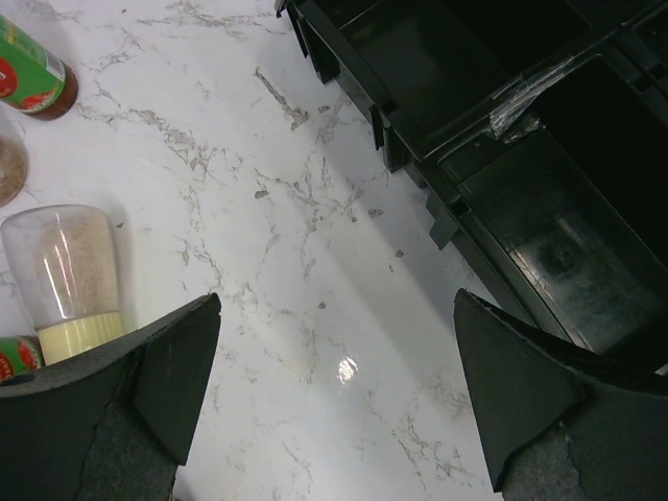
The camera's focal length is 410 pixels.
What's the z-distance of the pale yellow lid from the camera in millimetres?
around 256 mm
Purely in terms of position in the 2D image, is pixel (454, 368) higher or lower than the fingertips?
lower
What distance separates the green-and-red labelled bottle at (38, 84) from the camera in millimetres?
around 305 mm
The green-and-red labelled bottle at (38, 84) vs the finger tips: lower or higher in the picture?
higher
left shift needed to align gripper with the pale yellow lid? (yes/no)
yes
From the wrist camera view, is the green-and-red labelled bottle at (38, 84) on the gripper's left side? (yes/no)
yes
